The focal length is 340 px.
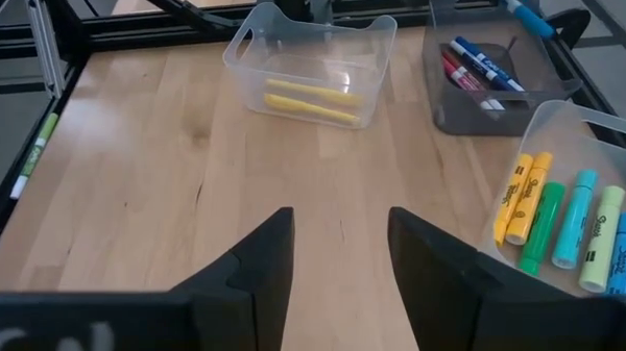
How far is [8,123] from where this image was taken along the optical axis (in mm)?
472

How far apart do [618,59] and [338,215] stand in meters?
2.00

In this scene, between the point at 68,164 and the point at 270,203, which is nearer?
the point at 270,203

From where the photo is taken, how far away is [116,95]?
1.637 feet

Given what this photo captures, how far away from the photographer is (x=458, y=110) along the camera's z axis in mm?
399

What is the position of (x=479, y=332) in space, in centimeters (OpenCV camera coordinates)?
(2.9, 2.8, 6.1)

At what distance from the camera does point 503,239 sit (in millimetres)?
340

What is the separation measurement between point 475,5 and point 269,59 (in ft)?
1.01

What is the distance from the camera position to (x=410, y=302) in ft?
0.29

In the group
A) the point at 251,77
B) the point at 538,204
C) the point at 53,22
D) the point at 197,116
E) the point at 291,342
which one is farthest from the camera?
the point at 53,22

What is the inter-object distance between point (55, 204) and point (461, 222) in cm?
46.9

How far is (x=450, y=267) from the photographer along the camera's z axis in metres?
0.07

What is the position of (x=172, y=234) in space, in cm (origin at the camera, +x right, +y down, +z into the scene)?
(-15.5, 6.5, 37.1)

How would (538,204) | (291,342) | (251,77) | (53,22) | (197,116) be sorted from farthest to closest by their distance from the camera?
(53,22) → (197,116) → (251,77) → (538,204) → (291,342)

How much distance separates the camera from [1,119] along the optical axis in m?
0.48

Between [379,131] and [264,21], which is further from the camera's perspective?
[264,21]

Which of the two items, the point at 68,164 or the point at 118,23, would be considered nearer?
the point at 68,164

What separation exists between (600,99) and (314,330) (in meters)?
0.43

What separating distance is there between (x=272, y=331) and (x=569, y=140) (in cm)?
42.2

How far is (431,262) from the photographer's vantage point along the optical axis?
7.7 centimetres

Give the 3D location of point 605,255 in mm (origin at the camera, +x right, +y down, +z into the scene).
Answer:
(269, 74, 317)

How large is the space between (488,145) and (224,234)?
329 mm

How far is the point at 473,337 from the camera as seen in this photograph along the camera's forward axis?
2.47 inches
